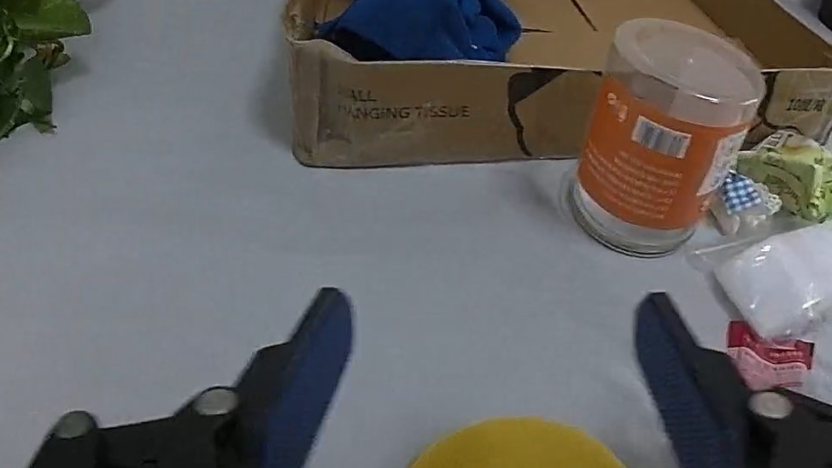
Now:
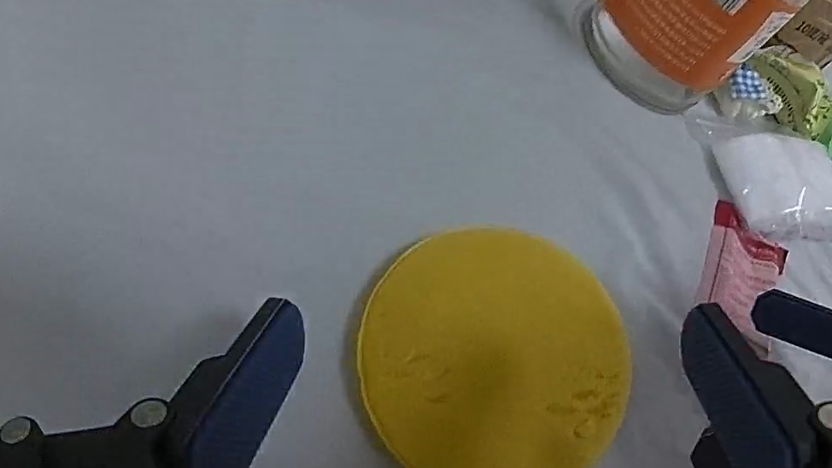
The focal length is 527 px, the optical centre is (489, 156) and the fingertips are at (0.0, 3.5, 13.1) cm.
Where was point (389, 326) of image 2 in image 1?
out of view
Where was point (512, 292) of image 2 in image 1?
out of view
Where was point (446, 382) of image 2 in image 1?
out of view
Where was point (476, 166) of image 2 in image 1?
[479, 368]
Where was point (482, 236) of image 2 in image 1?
[485, 430]
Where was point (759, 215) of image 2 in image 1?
[771, 324]
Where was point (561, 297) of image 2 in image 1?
[564, 466]
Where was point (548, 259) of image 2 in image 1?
[547, 435]
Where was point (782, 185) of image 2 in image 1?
[795, 282]
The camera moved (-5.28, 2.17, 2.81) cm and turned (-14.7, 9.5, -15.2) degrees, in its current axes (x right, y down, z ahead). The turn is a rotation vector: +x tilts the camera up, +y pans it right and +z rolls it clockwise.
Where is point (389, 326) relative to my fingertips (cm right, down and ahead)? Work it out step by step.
In image 1: out of view, so can't triangulate
Depth ≈ 14.5 cm
Right of the camera ≈ -2.9 cm
Down from the camera ≈ 4.9 cm
From the fingertips = (right, down, depth) - fingertips = (-2.9, 4.9, 14.5) - (0.0, 3.5, 13.1) = (-2.9, 1.4, 1.4) cm
Is that point where the fingertips would close? no
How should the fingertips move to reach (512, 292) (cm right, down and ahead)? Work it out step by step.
In image 1: out of view, so can't triangulate
Depth ≈ 16.6 cm
Right of the camera = (x - centre x) · depth / focal length = (512 - 489) · 16.6 / 527 = 0.7 cm
Down from the camera = (y - centre y) · depth / focal length = (292 - 156) · 16.6 / 527 = 4.3 cm
From the fingertips = (right, down, depth) - fingertips = (0.7, 4.3, 16.6) - (0.0, 3.5, 13.1) = (0.7, 0.8, 3.5) cm
Is that point where the fingertips would close? no
